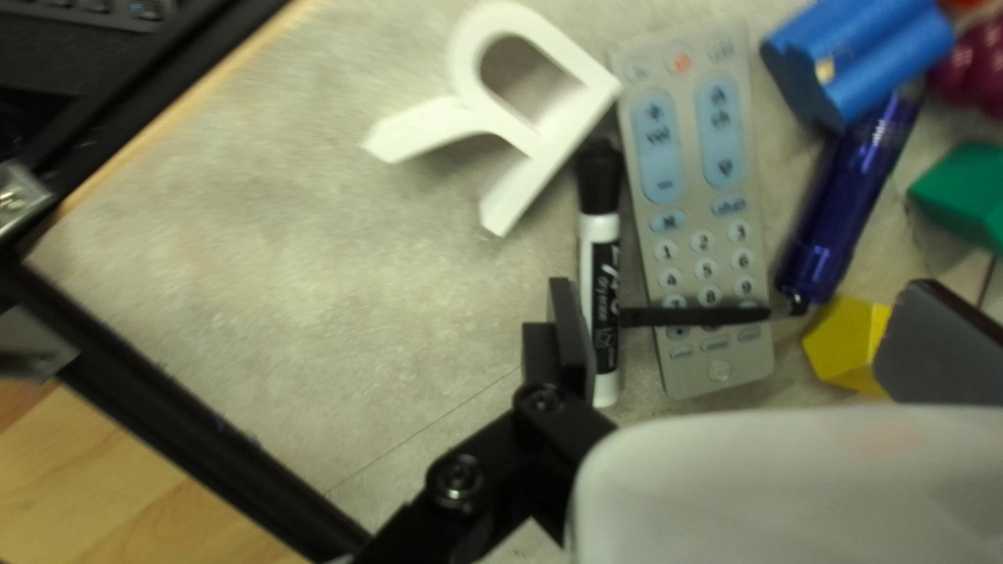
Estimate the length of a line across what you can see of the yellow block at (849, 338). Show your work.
Physical size ≈ 3.8 cm
Opposite edges: (841, 385), (857, 299)
Size in the image = √((857 − 841)² + (385 − 299)²) = 87 px
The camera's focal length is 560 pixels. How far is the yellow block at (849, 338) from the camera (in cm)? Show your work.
Depth = focal length × physical size / size in the image = 560 × 3.8 / 87 = 24.5 cm
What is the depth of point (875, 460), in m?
0.07
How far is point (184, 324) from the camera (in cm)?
24.1
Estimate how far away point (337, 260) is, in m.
0.23
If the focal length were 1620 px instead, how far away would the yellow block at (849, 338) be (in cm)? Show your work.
Depth = focal length × physical size / size in the image = 1620 × 3.8 / 87 = 70.8 cm
